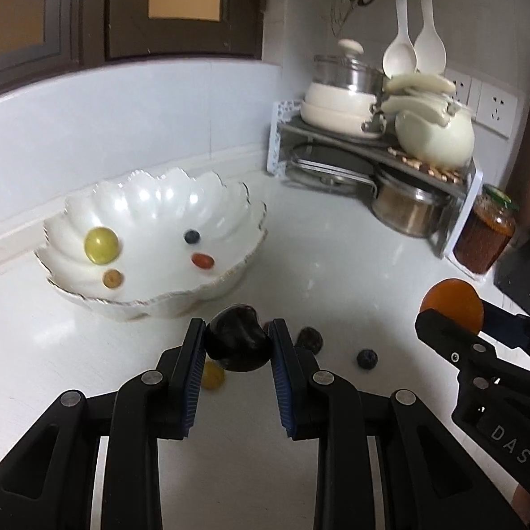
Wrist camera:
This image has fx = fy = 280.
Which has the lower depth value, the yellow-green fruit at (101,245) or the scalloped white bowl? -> The yellow-green fruit
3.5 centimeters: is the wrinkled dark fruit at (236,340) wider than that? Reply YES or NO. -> NO
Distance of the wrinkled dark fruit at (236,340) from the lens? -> 10.4 centimeters
